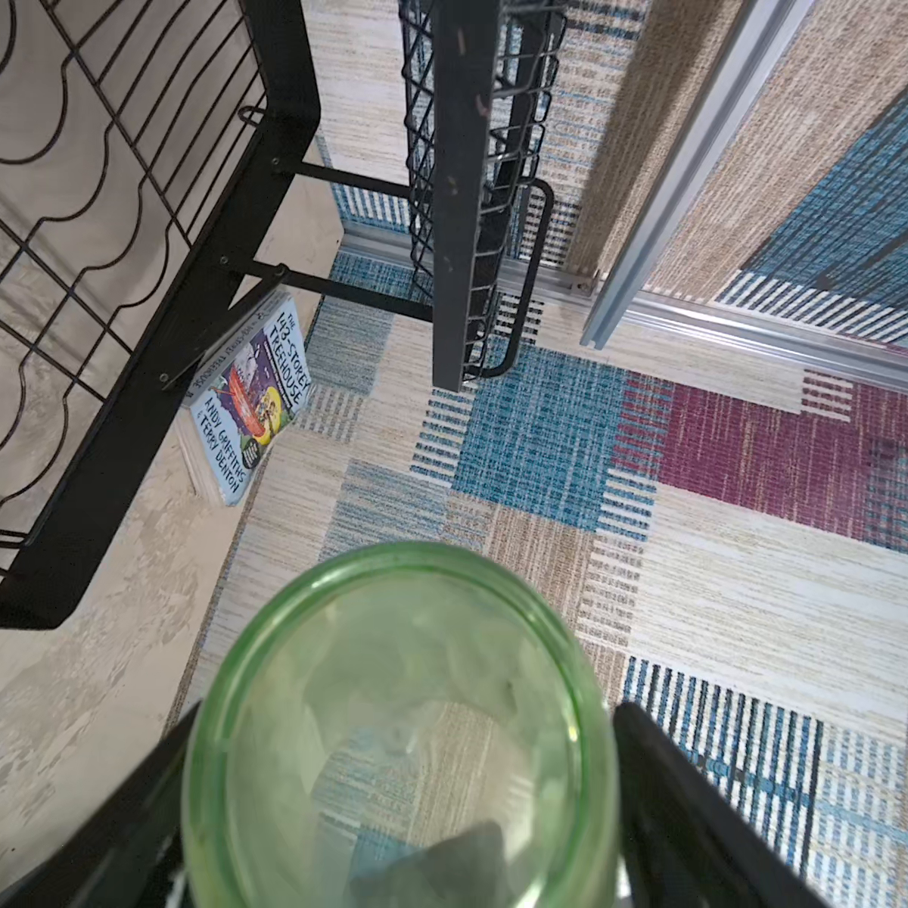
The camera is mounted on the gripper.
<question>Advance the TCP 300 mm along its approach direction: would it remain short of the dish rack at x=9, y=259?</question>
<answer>No.</answer>
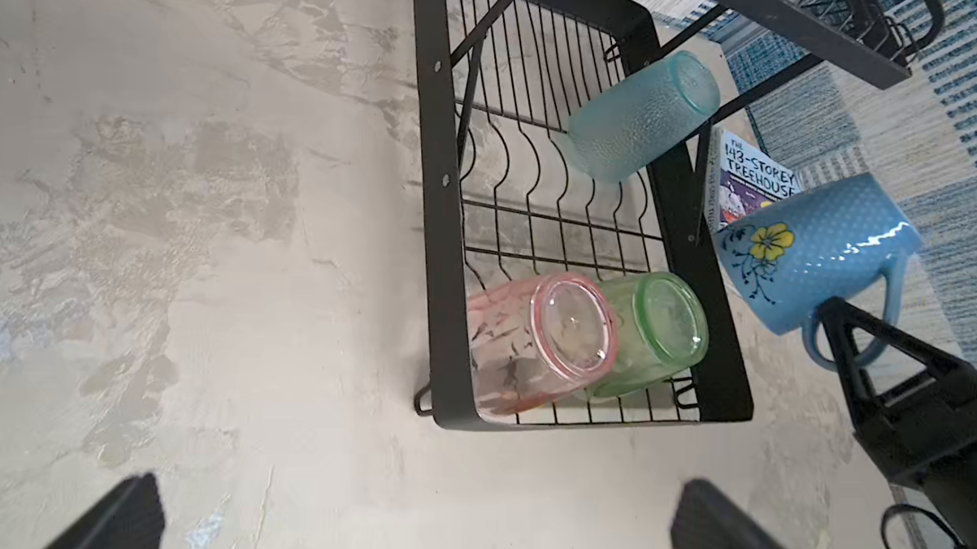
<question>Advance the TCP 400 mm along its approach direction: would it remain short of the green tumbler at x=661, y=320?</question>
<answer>No.</answer>
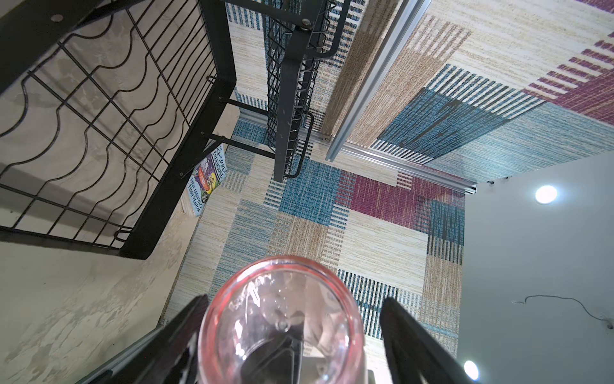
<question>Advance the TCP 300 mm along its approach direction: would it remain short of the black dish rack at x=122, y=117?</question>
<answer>No.</answer>
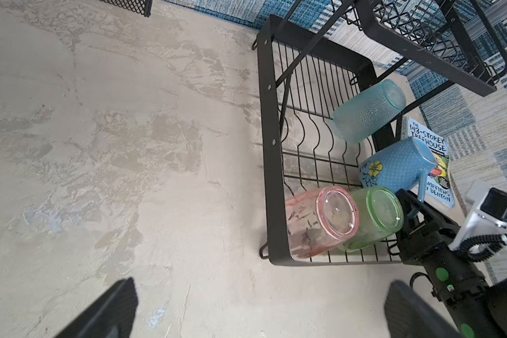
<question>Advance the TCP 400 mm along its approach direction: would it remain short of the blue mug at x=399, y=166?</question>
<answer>No.</answer>
